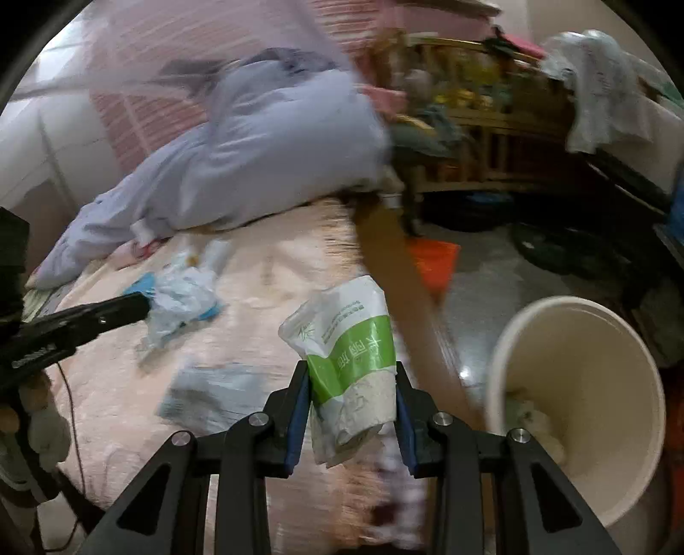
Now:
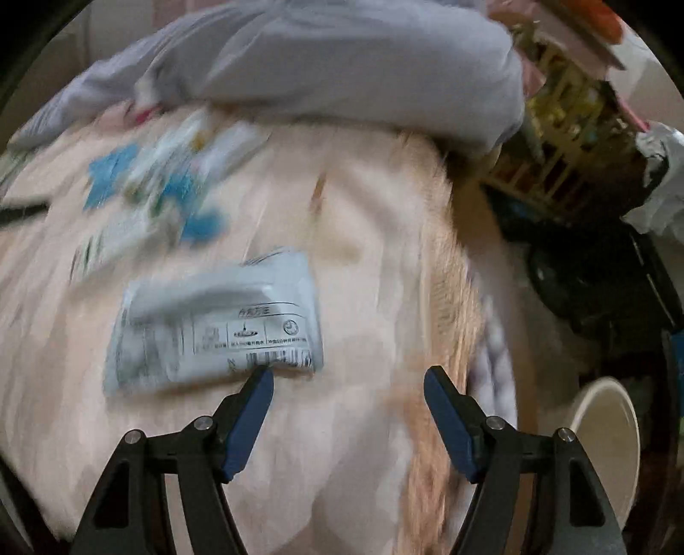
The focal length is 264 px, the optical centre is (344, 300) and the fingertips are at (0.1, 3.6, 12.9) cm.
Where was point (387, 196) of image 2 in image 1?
[304, 254]
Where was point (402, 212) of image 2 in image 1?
[312, 261]
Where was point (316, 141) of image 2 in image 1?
[261, 233]
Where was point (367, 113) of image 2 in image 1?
[282, 202]
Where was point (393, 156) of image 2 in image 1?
[305, 225]
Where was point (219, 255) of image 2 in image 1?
[223, 323]
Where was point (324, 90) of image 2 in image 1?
[250, 200]
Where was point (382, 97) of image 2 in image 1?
[284, 190]
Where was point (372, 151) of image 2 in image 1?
[293, 227]
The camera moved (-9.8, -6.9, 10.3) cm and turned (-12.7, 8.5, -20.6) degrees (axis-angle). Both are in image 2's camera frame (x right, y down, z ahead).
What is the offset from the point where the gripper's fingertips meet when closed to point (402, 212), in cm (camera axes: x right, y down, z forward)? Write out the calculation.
In image 1: (312, 261)
Lens distortion: small
Corrected for the turn = (312, 261) rotated by (12.7, -8.5, 20.6) degrees = (297, 180)
Shift in x = 297 - 402 = -105 px
Pixels from centre = 297 - 344 = -47 px
Depth = (focal length * move right - pixels from centre * move ahead) / shift = (264 * (-9.8) - (-47) * 10.3) / (-105) = (-2587.2 - (-484.1)) / (-105) = -2103.1 / (-105) = 20.0 cm
Right of the camera ~ 4.6 cm
Down from the camera ~ -7.1 cm
Offset = (right, down, depth) - fingertips = (4.6, -7.1, 20.0) - (0.1, 3.6, 12.9) = (4.5, -10.7, 7.1) cm
Between the fingers? no
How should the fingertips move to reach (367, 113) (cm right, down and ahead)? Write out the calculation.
In image 1: (282, 202)
Lens distortion: too large to triangulate
Depth by eye ~ 22.6 cm
Right of the camera ~ 2.4 cm
Down from the camera ~ -19.8 cm
Offset = (right, down, depth) - fingertips = (2.4, -19.8, 22.6) - (0.1, 3.6, 12.9) = (2.3, -23.4, 9.7) cm
Between the fingers? no
